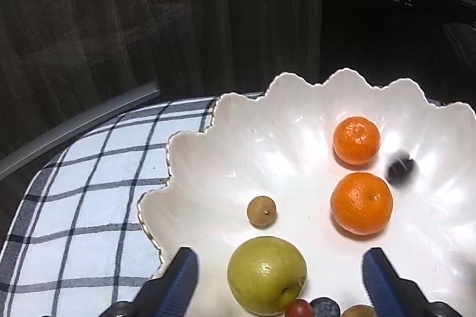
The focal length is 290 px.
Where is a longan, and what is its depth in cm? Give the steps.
Pixel: (261, 211)
Edge pixels: (254, 197), (269, 227)
Apparent span = √((269 - 254)² + (227 - 197)²) = 34 px
Physical span ≈ 2.5 cm
Distance from the camera = focal length × physical span / apparent span = 290 × 2.5 / 34 = 21.3 cm
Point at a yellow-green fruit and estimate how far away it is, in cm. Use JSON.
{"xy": [266, 276], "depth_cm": 15.1}
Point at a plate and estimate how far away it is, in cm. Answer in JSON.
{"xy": [463, 257], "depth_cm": 18.8}
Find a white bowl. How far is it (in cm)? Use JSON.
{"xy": [463, 224], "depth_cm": 20.7}
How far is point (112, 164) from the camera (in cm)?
28.2
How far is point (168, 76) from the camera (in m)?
0.536
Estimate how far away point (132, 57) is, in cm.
46.3
